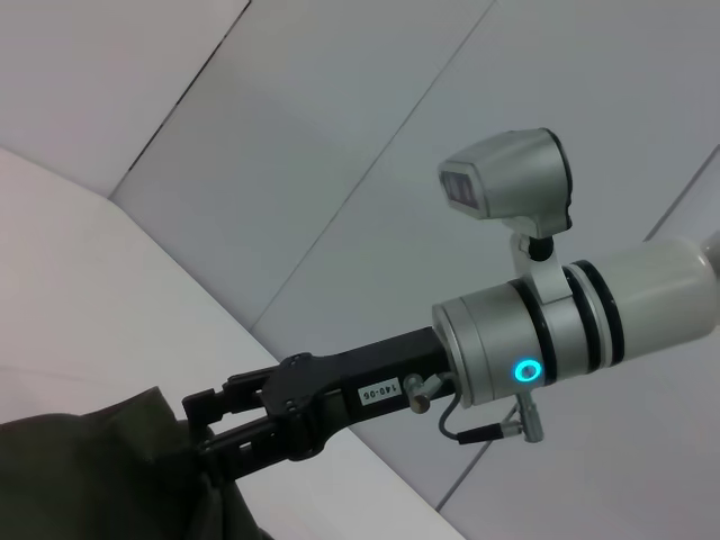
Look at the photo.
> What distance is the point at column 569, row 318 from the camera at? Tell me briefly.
Roughly 14.4 inches from the viewpoint.
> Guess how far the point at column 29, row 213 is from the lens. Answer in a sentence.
I'd say 32.5 inches.
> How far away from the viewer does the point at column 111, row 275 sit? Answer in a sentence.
Its depth is about 32.4 inches.
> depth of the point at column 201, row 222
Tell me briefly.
Around 44.0 inches.
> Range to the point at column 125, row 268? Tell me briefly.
Estimated at 35.1 inches.
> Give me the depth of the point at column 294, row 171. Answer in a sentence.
I'd estimate 42.1 inches.
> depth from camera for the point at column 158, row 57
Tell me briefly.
Somewhere near 43.4 inches.
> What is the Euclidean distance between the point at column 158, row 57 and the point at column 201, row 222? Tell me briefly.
Approximately 10.6 inches.
